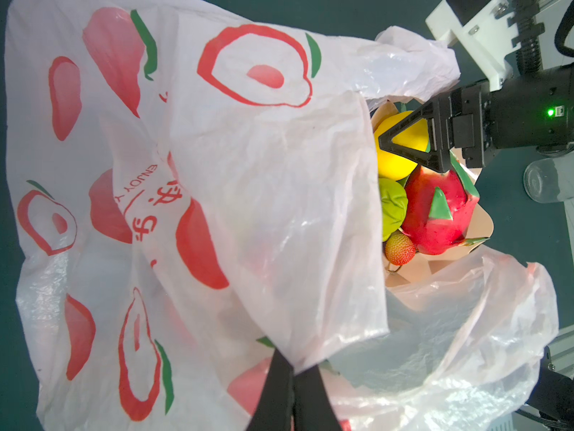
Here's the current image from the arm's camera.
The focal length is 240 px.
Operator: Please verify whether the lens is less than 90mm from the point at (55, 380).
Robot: no
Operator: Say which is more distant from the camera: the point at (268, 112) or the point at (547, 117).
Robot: point at (547, 117)
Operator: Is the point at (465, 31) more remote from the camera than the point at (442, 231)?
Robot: no
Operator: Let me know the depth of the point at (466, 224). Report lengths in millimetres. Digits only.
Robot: 302
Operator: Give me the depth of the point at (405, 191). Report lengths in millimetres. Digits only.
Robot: 321
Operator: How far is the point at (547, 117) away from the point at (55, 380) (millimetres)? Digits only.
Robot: 414
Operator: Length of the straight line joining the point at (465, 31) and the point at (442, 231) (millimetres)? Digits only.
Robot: 197
